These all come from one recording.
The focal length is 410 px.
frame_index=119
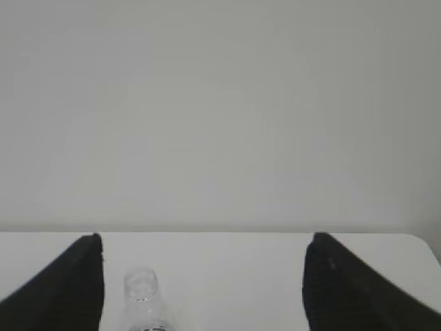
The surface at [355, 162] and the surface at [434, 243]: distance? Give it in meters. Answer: 0.224m
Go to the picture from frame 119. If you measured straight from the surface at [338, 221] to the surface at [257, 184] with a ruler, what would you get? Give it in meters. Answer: 0.154m
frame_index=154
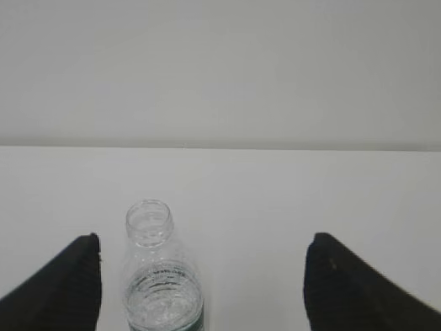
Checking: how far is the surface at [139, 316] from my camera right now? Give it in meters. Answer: 0.296m
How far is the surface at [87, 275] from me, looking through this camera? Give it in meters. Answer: 0.104m
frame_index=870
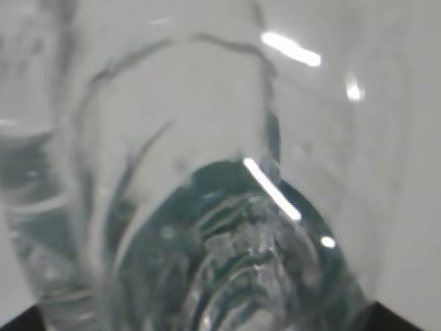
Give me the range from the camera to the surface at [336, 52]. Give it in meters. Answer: 0.369m
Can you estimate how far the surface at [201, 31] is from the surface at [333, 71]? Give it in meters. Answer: 0.122m
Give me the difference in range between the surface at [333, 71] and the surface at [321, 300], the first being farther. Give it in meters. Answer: 0.286m
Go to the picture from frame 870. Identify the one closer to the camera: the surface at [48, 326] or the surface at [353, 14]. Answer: The surface at [48, 326]
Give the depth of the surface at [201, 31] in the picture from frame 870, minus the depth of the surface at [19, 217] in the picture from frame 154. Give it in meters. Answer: -0.144m
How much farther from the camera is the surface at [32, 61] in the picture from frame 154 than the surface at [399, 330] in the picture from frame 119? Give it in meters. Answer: 0.443m
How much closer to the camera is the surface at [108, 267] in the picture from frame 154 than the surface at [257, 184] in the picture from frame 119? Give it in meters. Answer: 0.229m
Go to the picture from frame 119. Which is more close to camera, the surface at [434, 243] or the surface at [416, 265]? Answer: The surface at [416, 265]
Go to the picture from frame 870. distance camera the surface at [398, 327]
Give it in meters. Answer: 0.074m
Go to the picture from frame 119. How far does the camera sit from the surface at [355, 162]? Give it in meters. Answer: 0.641m
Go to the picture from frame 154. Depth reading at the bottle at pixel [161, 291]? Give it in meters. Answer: 0.292m
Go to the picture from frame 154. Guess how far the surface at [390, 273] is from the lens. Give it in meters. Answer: 0.431m
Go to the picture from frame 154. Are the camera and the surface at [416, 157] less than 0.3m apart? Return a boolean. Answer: False
